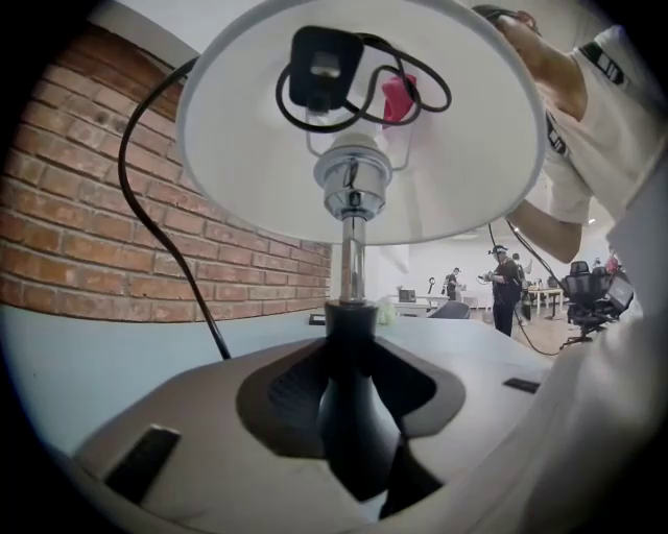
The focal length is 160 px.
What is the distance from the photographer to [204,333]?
10.83 inches

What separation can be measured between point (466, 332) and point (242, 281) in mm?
761

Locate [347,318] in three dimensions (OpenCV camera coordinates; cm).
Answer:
(0.2, 3.0, 8.2)

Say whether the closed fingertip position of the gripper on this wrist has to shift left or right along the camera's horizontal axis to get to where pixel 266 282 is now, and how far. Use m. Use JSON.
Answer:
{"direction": "left", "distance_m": 0.296}

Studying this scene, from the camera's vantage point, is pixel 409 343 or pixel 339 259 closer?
pixel 409 343

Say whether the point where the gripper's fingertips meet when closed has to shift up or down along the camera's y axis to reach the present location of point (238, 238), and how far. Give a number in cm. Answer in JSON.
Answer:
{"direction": "up", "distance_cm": 13.4}

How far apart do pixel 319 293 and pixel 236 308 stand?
0.486m

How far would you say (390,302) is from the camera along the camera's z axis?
59.6 centimetres

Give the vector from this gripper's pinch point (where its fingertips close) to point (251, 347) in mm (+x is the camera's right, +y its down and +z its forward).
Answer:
(-192, 118, 156)

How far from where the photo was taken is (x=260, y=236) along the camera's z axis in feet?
1.754

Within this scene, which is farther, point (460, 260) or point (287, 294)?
point (460, 260)

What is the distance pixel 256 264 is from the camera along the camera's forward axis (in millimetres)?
521

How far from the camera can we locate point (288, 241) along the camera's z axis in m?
0.664

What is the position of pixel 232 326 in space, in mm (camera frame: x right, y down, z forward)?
(-299, 175, 357)

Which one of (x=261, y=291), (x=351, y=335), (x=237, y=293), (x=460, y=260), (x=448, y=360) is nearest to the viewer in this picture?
(x=351, y=335)

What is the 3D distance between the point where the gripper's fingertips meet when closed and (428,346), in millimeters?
336

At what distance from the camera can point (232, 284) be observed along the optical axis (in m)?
0.436

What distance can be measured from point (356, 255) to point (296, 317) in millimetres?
551

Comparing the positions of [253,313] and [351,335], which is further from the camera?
[253,313]

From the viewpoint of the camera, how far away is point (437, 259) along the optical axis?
3.329m

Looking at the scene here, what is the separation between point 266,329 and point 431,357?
16.17 inches

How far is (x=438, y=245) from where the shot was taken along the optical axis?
3.356 meters

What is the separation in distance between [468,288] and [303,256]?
3.891 meters

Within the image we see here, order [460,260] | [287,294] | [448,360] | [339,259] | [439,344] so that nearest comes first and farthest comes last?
1. [448,360]
2. [439,344]
3. [287,294]
4. [339,259]
5. [460,260]

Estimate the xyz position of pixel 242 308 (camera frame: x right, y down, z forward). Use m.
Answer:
(-0.335, 0.152, 0.463)

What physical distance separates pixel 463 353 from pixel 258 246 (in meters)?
0.682

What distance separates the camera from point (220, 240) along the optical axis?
40.4cm
